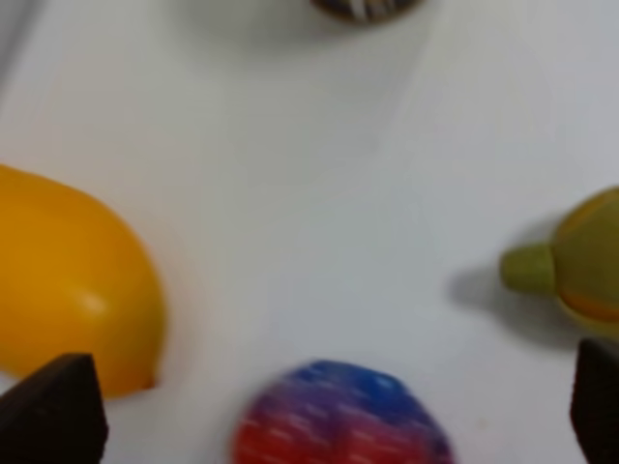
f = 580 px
Operator: So how far is pixel (587, 366) from pixel (216, 378), in centimeters? Leave out the unit.
Robot: 12.8
Operator: Which is farther out, pixel (588, 437) or pixel (314, 329)?
Robot: pixel (314, 329)
Operator: Out of pixel (587, 366) and pixel (36, 96), which one is the farther away?
Robot: pixel (36, 96)
Operator: From where the camera is, is pixel (216, 378) the more distant one compared to pixel (26, 278)? (yes/no)
Robot: Yes
Operator: Say how far pixel (26, 278) is from pixel (472, 385). Answer in centimeters. Leave out the unit.
Robot: 14.2
Operator: Guess how far pixel (472, 385) is from the lens. Answer in centimeters. Leave out the unit.
Robot: 19.4
